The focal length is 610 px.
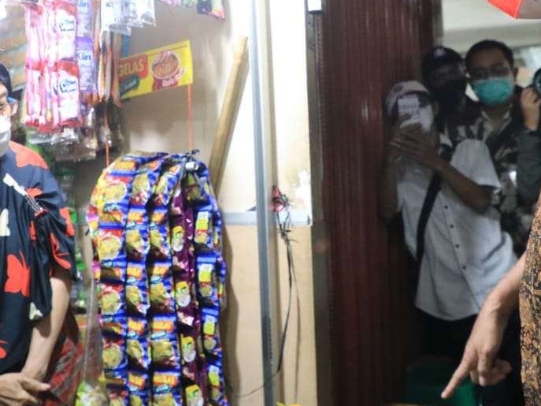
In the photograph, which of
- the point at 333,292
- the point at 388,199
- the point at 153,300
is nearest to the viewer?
the point at 153,300

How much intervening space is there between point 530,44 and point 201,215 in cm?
1160

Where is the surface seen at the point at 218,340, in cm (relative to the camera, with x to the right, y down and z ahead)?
(-18, 48, 223)

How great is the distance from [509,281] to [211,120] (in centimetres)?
129

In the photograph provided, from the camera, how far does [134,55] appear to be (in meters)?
2.46

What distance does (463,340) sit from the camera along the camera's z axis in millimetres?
3120

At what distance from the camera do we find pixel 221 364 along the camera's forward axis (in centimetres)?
226

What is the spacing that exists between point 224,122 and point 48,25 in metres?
0.70

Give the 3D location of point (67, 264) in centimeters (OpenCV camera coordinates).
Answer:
(-72, 21, 225)

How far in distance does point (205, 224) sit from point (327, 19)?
3.38 feet

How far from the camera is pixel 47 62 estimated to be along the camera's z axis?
2.17 m

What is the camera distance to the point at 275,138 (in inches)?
92.0

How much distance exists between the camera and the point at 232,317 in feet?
7.76

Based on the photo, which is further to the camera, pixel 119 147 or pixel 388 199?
pixel 388 199

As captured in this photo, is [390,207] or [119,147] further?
[390,207]

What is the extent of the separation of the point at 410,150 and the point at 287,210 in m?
1.02

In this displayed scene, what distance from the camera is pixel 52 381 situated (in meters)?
2.22

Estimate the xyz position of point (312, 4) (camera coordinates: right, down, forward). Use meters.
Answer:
(0.16, -0.74, 2.22)

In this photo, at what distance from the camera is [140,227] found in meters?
2.11

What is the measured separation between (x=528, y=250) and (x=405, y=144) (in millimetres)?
1736

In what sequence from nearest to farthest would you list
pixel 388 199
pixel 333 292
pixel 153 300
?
pixel 153 300 < pixel 333 292 < pixel 388 199

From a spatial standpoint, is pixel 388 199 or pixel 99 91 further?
pixel 388 199

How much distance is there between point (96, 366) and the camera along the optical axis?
7.61 ft
